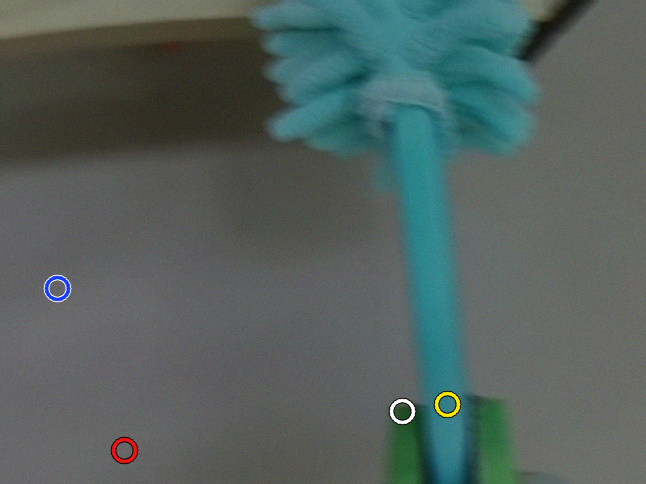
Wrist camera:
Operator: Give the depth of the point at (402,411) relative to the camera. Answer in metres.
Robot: 0.131 meters
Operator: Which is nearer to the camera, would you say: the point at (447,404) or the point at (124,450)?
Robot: the point at (447,404)
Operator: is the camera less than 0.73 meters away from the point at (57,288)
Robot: yes
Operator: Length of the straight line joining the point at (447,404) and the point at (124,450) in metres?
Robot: 0.247 meters
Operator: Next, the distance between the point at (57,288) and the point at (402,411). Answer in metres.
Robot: 0.252 meters
